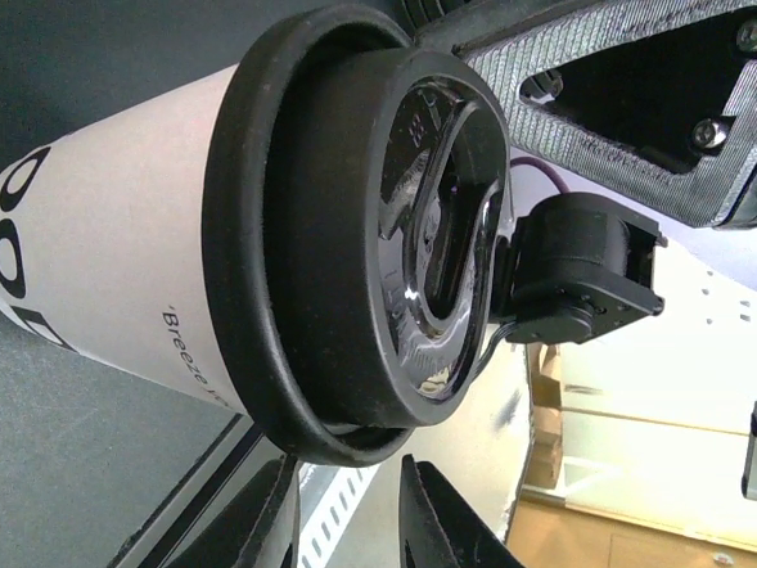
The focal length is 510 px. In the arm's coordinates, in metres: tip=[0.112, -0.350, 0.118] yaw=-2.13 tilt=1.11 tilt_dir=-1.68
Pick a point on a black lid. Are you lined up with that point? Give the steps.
Black lid: pixel (350, 311)
Where the gripper would land if lowered vertically: (32, 411)
Error right in the picture ≈ -0.021 m, ignoring height (the point only appears right of the landing spot because of the viewpoint)
Error up in the picture ≈ 0.034 m
Picture right, in the arm's axes = (cos(yaw), sin(yaw)) = (cos(-2.13), sin(-2.13)) = (-0.531, -0.848)
Picture up, in the arm's axes = (-sin(yaw), cos(yaw)) = (0.848, -0.531)
Move = error right · picture right + error up · picture up = -0.021 · (-0.531, -0.848) + 0.034 · (0.848, -0.531) = (0.040, 0.000) m
Goal = tip + move = (0.112, -0.350) + (0.040, 0.000) = (0.152, -0.350) m
Length of the move = √(0.040² + 0.000²) = 0.040 m
Lined up (within 0.02 m)? 0.040 ≥ 0.02, so no
